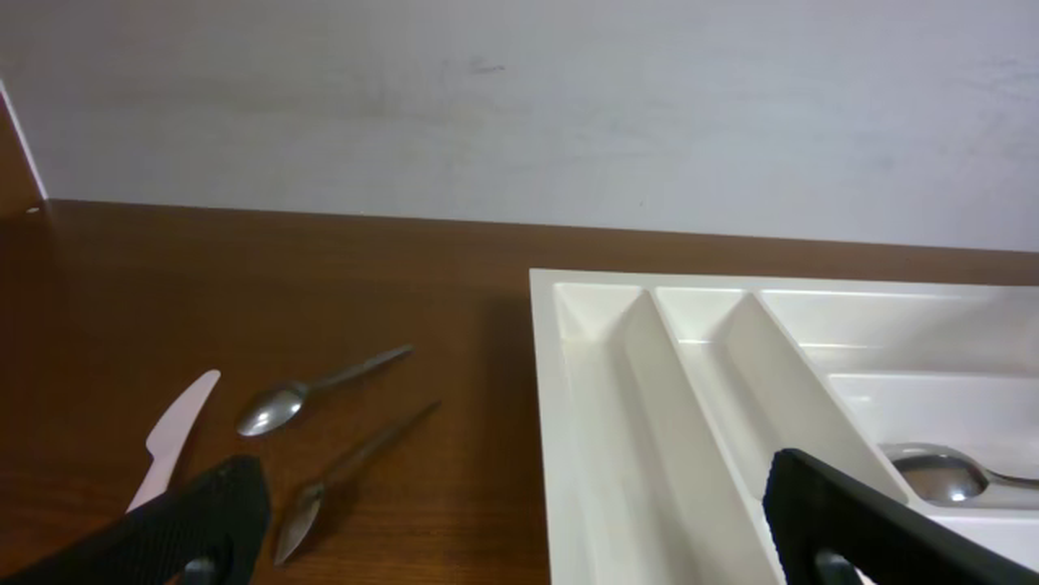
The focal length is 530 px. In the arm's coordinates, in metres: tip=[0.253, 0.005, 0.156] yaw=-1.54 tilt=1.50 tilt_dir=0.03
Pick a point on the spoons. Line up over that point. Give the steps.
Spoons: pixel (278, 407)
Spot straight below the gripper: below the picture
Offset right in the picture ≈ -0.142 m
Offset up in the picture ≈ 0.180 m
Picture right, in the arm's axes = (cos(yaw), sin(yaw)) = (cos(-1.54), sin(-1.54)) = (0.031, -1.000)
Picture up, in the arm's axes = (-sin(yaw), cos(yaw)) = (1.000, 0.031)
Move = offset right × picture right + offset up × picture up = -0.142 × (0.031, -1.000) + 0.180 × (1.000, 0.031) = (0.176, 0.148) m
Goal = tip + move = (0.253, 0.005) + (0.176, 0.148) = (0.429, 0.153) m
Length of the move = √(0.176² + 0.148²) = 0.230 m
Lined up before moving (within 0.02 m)? 0.230 ≥ 0.02, so no
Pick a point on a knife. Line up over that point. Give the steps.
Knife: pixel (171, 437)
Spot straight below the gripper: below the picture
Offset right in the picture ≈ -0.201 m
Offset up in the picture ≈ 0.162 m
Picture right, in the arm's axes = (cos(yaw), sin(yaw)) = (cos(-1.54), sin(-1.54)) = (0.031, -1.000)
Picture up, in the arm's axes = (-sin(yaw), cos(yaw)) = (1.000, 0.031)
Move = offset right × picture right + offset up × picture up = -0.201 × (0.031, -1.000) + 0.162 × (1.000, 0.031) = (0.156, 0.206) m
Goal = tip + move = (0.253, 0.005) + (0.156, 0.206) = (0.409, 0.211) m
Length of the move = √(0.156² + 0.206²) = 0.258 m
Lined up before moving (within 0.02 m)? 0.258 ≥ 0.02, so no
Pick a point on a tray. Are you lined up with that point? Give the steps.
Tray: pixel (633, 439)
Spot straight below the gripper: below the picture
Offset right in the picture ≈ 0.084 m
Offset up in the picture ≈ 0.186 m
Picture right, in the arm's axes = (cos(yaw), sin(yaw)) = (cos(-1.54), sin(-1.54)) = (0.031, -1.000)
Picture up, in the arm's axes = (-sin(yaw), cos(yaw)) = (1.000, 0.031)
Move = offset right × picture right + offset up × picture up = 0.084 × (0.031, -1.000) + 0.186 × (1.000, 0.031) = (0.189, -0.078) m
Goal = tip + move = (0.253, 0.005) + (0.189, -0.078) = (0.442, -0.073) m
Length of the move = √(0.189² + (-0.078)²) = 0.204 m
Lined up (within 0.02 m)? 0.204 ≥ 0.02, so no
